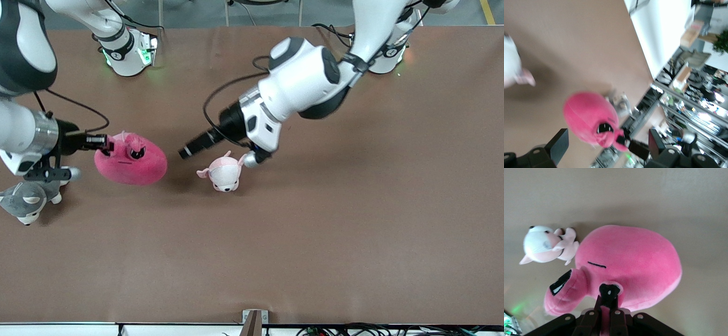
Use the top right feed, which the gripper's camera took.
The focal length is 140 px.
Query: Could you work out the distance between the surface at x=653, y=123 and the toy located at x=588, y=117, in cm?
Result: approx. 197.0 cm
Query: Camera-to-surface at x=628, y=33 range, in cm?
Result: approx. 70.1 cm
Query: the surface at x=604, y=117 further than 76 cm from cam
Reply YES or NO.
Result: NO
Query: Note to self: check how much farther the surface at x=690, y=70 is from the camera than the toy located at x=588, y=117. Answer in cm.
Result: approx. 148.5 cm
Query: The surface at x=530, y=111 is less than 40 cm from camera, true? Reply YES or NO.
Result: NO
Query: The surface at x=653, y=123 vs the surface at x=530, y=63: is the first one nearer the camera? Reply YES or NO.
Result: NO
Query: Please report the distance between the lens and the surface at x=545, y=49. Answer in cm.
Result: approx. 44.6 cm
